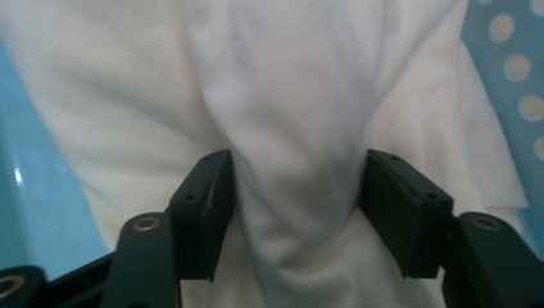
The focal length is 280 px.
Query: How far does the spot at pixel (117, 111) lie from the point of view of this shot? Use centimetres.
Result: 9.4 centimetres.
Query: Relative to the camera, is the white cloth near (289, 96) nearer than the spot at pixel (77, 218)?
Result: Yes.
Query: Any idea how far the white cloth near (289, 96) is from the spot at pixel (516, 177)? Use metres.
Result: 0.085 metres.
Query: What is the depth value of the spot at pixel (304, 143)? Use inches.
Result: 3.4 inches.
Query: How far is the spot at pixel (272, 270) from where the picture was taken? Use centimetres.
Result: 9.0 centimetres.
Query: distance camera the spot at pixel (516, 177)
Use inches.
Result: 3.8 inches.
